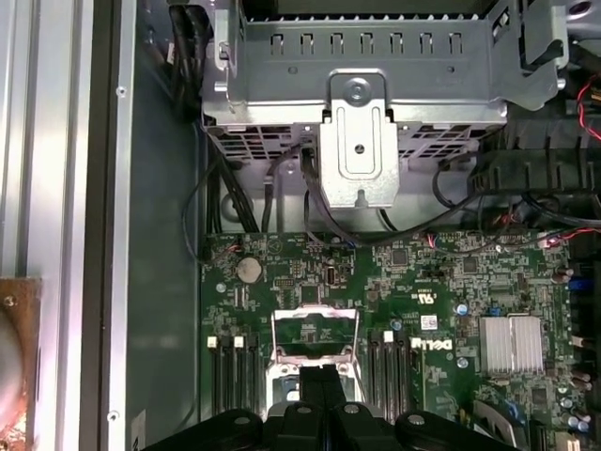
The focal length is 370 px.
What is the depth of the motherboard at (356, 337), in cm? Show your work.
True size ≈ 30.0 cm
Endpoints: (201, 335), (570, 340)
Size in the image = √((570 - 201)² + (340 - 335)²) = 369 px
Distance from the camera = focal length · true size / size in the image = 370 · 30.0 / 369 = 30.1 cm
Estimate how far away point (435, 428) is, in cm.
10.2
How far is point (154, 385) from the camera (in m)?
0.198
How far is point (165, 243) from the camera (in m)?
0.221
